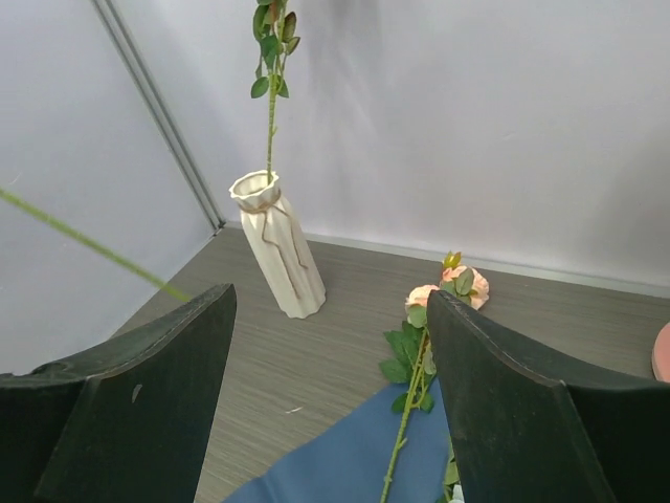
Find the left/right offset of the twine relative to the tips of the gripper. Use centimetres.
Left by 9.5 cm
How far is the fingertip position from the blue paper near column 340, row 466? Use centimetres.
40.1 cm
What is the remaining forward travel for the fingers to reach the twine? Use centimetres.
31.4 cm
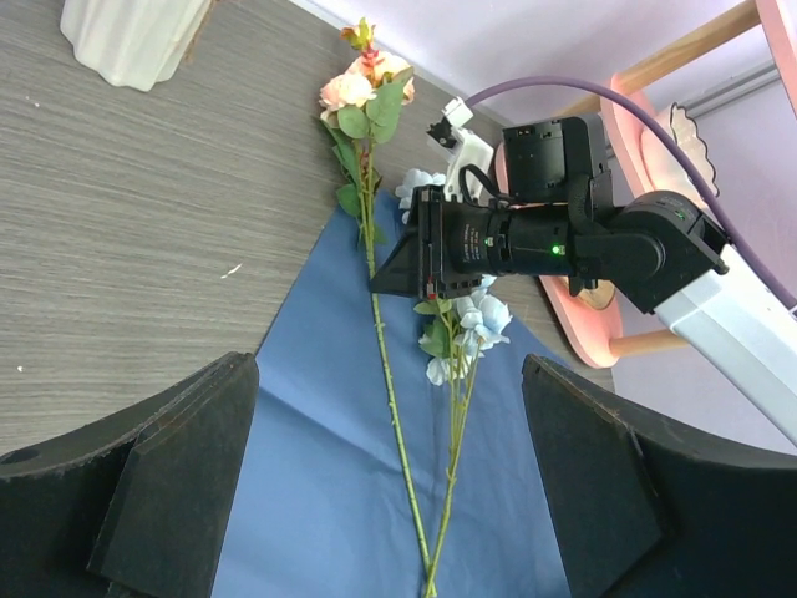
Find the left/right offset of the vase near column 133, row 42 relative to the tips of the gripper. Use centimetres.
Left by 18.2 cm
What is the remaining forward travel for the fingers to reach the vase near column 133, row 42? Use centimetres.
27.9 cm
